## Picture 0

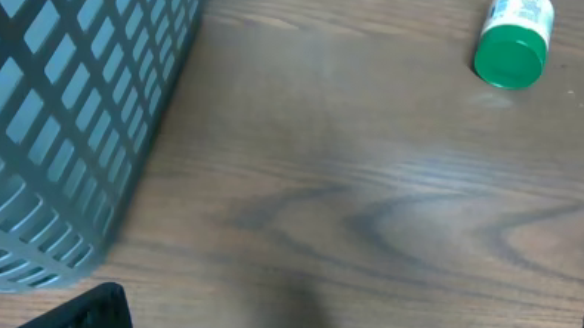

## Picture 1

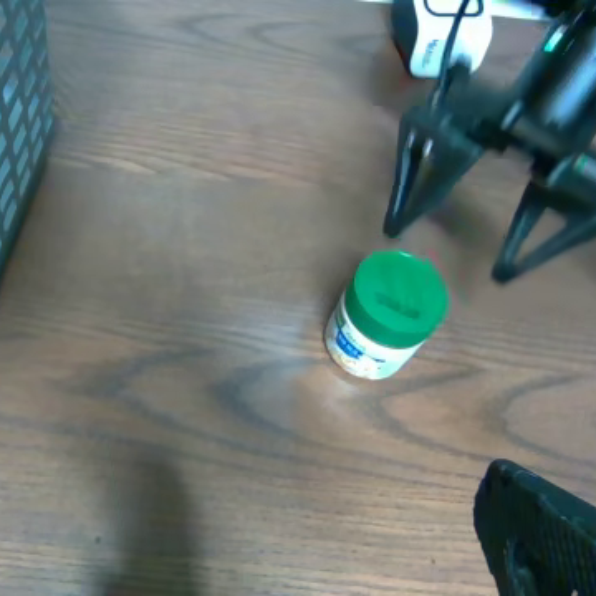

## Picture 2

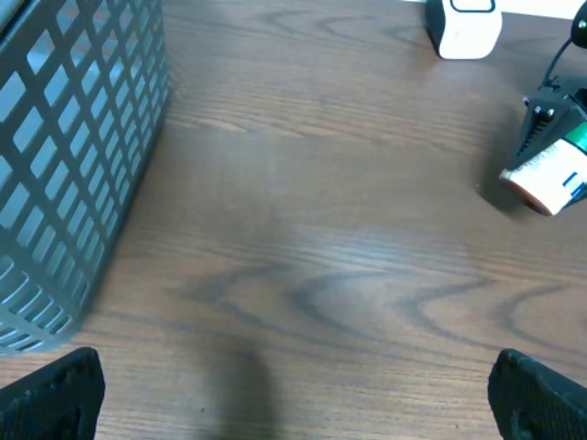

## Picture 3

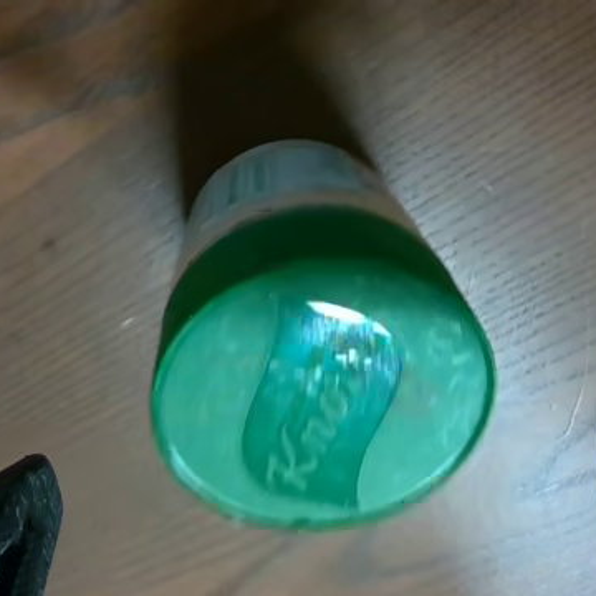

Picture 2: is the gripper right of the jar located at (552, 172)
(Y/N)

N

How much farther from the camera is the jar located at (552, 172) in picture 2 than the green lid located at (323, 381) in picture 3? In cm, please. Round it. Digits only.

28

